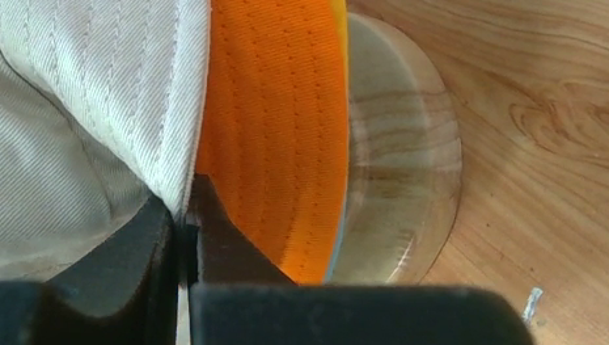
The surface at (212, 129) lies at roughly 5.2in from the camera.
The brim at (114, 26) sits 4.6in from the camera.
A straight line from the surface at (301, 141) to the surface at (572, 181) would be 5.0in long.
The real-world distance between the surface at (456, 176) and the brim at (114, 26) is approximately 6.8in.
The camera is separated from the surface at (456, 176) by 9.8in.
